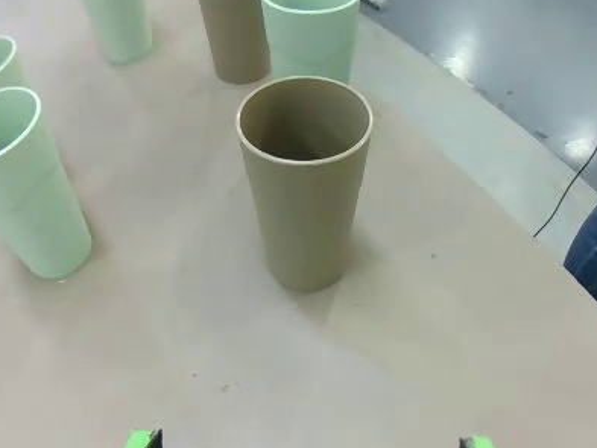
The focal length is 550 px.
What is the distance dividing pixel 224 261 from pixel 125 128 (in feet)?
0.738

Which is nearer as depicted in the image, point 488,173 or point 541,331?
point 541,331

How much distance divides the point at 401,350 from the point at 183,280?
7.55 inches

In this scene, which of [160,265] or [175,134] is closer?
[160,265]

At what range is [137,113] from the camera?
602 millimetres

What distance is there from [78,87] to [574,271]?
1.177 metres

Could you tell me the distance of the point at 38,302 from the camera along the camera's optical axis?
446mm

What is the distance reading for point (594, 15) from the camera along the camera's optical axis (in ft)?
8.135

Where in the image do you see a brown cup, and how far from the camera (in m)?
(304, 186), 0.335 m

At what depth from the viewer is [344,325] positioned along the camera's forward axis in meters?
0.426

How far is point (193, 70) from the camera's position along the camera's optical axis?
64.9 cm

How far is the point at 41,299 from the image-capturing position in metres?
0.448

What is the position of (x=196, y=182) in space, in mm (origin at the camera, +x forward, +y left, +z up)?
(529, 99, 41)

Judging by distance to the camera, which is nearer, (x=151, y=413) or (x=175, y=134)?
(x=151, y=413)

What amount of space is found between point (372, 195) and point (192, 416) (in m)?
0.261

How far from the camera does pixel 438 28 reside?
2334 mm

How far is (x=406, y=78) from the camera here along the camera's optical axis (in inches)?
83.09

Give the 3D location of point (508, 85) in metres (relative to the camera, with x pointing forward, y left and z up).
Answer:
(2.083, -0.854, 0.576)
